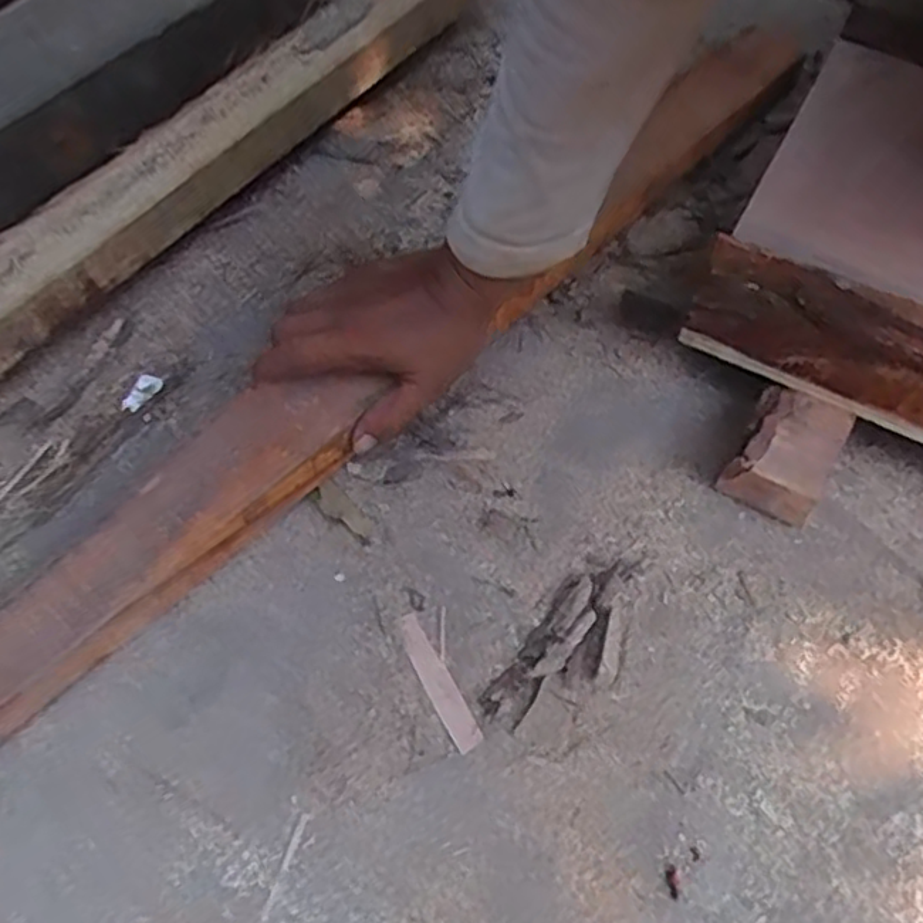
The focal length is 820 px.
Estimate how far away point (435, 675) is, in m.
0.46
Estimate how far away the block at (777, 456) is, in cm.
52.6
